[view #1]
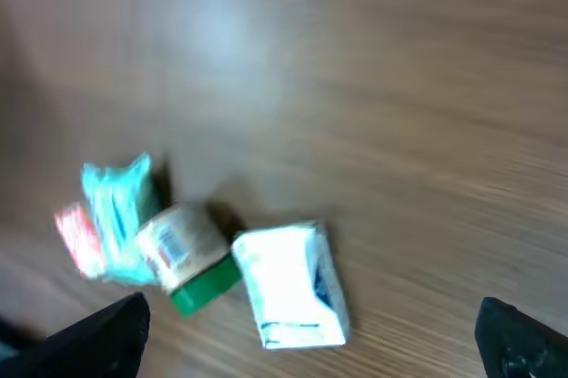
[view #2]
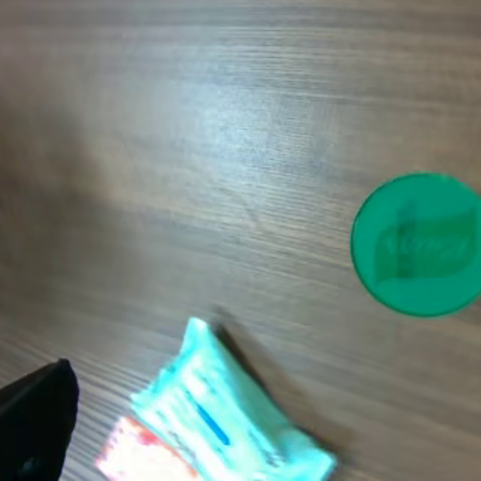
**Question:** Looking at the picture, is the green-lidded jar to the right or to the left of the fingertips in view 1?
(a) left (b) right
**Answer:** (a)

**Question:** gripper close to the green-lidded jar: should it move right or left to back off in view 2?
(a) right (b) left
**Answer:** (b)

